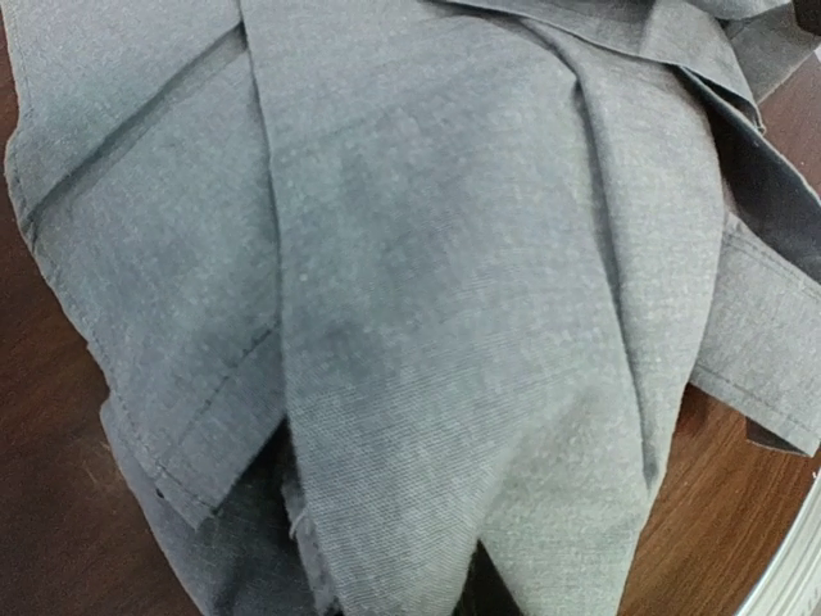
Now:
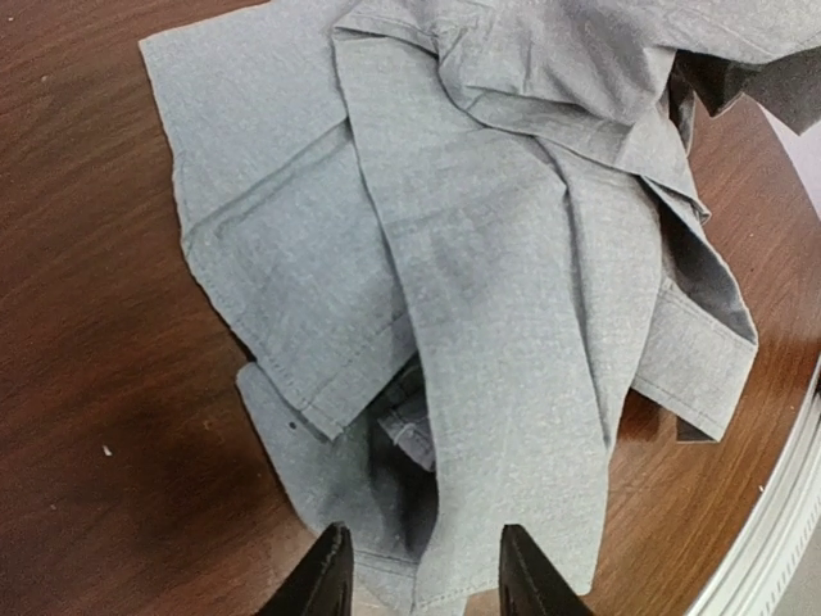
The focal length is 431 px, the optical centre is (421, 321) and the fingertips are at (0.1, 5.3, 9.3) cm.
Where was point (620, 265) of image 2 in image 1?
[667, 194]
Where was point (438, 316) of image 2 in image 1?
[330, 320]
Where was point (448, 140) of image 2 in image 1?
[393, 31]
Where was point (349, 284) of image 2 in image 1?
[206, 267]
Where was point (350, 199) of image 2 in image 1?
[233, 126]
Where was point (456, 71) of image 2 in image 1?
out of view
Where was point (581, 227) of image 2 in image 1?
[605, 135]
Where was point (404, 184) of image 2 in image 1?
[317, 88]
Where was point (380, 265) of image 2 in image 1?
[257, 225]
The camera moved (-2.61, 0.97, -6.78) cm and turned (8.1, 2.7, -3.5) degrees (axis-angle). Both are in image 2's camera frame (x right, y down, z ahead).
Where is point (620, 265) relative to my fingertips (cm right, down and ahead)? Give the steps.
Same point in image 1: (667, 194)
Lens distortion: too large to triangulate
Estimated depth ≈ 18.2 cm
Right of the camera ≈ 9.1 cm
Down from the camera ≈ -2.6 cm
Offset = (right, down, depth) - fingertips = (9.1, -2.6, 18.2) - (0.1, 5.3, 9.3) = (9.0, -7.9, 8.9) cm
Between the fingers? no
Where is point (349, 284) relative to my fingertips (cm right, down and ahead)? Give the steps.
Same point in image 1: (206, 267)
Lens distortion: large, but it mostly cancels out here
With the camera's turn undone = (206, 267) rotated by (-8.1, -2.7, 3.5) degrees = (184, 314)
Disparity in x = 184 - 349 = -165 px
Pixels from centre = 184 - 421 = -237 px
Depth = (focal length × move right - pixels from centre × move ahead) / disparity = (431 × (-2.61) - (-237) × (-6.78)) / (-165) = (-1124.91 - 1606.86) / (-165) = -2731.77 / (-165) = 16.6 cm
Right of the camera = (x - centre x) × depth / focal length = (349 - 421) × 16.6 / 431 = -2.8 cm
Down from the camera = (y - centre y) × depth / focal length = (284 - 321) × 16.6 / 431 = -1.4 cm
Offset = (right, down, depth) - fingertips = (-2.8, -1.4, 16.6) - (0.1, 5.3, 9.3) = (-2.9, -6.7, 7.3) cm
Between the fingers? no
